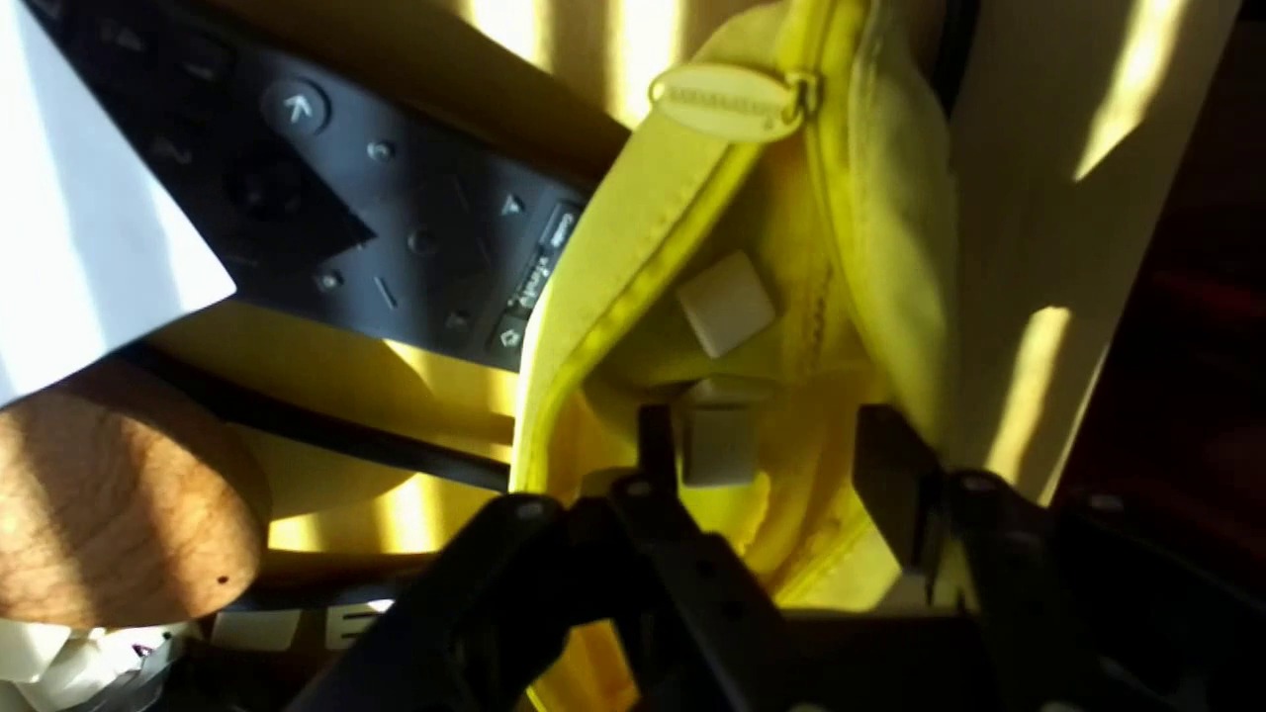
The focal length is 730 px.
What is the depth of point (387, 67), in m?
0.139
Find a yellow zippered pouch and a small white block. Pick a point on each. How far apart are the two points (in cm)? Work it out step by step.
Yellow zippered pouch: pixel (784, 161), depth ≈ 14.0 cm
Small white block: pixel (723, 298), depth ≈ 15.8 cm
Gap across the image ≈ 2.7 cm
Depth gap = 15.8 − 14.0 = 1.8 cm
Straight-line distance = √(gap across the image² + depth gap²) = √(2.7² + 1.8²) = 3.2 cm
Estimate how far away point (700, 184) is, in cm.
12.4
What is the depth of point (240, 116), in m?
0.112
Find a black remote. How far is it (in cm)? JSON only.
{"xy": [389, 233], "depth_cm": 13.2}
